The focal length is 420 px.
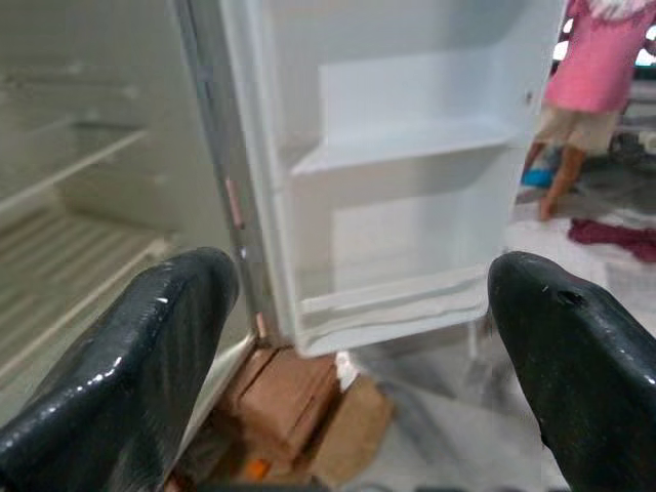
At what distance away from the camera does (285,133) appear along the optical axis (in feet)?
1.820

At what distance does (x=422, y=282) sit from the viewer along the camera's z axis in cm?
75.2

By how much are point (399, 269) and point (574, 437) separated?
0.696m

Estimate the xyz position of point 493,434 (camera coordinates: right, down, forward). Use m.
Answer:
(0.355, 0.414, 0.888)

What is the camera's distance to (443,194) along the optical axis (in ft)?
2.234

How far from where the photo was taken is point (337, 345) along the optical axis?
0.727 meters

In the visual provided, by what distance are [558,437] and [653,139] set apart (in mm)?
1781

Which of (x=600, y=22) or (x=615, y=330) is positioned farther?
(x=600, y=22)

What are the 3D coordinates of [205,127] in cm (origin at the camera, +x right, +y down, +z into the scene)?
(-17.1, -15.9, 56.4)

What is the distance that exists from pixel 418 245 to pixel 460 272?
9.2 cm

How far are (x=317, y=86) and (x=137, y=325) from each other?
0.520 meters

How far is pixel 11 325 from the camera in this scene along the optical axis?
484 mm

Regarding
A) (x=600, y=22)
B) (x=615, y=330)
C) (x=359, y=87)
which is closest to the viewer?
(x=615, y=330)

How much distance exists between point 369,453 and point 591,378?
0.875 m

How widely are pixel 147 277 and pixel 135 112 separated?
595 mm

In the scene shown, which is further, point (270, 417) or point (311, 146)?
point (270, 417)

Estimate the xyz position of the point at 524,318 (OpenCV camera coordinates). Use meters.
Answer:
(0.040, 0.015, 0.085)

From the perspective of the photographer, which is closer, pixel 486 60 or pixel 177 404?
pixel 177 404

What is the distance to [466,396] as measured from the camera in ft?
3.148

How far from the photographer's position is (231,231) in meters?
0.666

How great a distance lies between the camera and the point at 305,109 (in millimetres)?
543

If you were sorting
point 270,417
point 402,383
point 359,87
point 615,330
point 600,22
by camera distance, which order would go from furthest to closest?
point 600,22, point 402,383, point 270,417, point 359,87, point 615,330

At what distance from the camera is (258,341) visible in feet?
2.657
